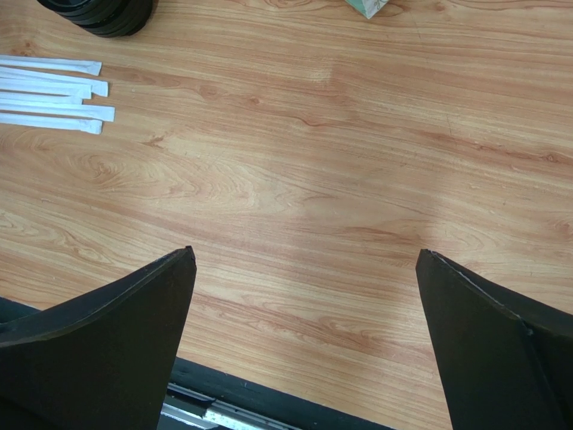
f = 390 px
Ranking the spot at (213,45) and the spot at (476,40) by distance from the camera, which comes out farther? The spot at (213,45).
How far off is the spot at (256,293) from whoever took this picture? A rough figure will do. Roughly 37 cm.
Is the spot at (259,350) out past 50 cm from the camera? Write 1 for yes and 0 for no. 0
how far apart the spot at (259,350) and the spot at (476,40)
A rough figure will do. Roughly 34 cm.
